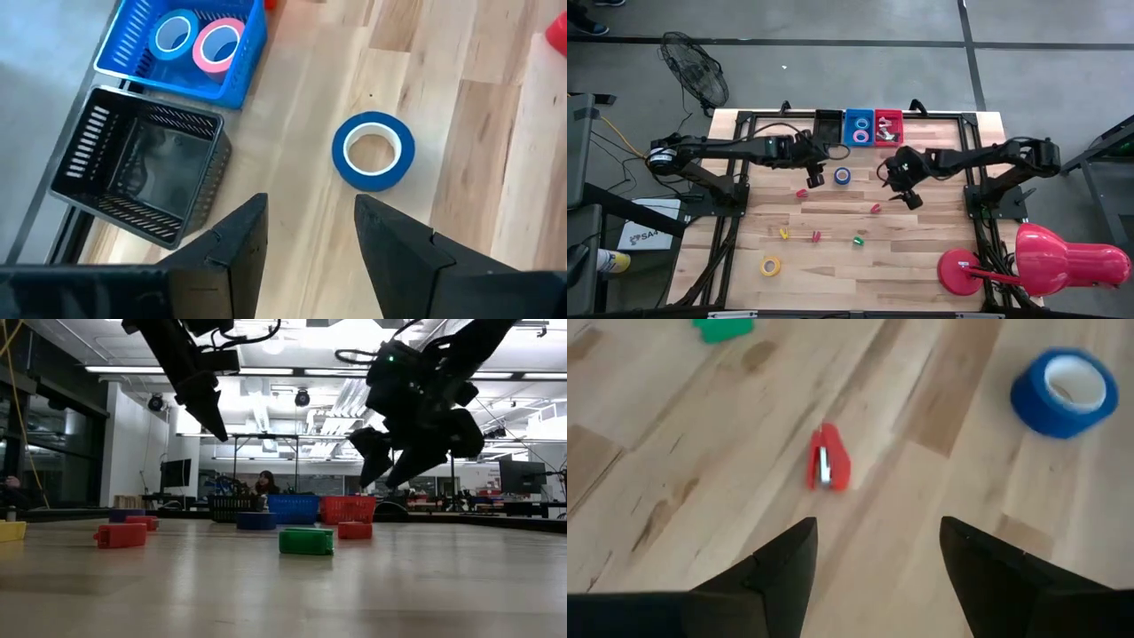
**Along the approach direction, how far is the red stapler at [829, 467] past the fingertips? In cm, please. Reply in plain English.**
Along the gripper's pointing direction, the red stapler at [829, 467] lies ahead of the fingertips by 7 centimetres.

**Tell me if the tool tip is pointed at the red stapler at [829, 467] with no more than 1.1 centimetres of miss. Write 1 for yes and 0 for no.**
0

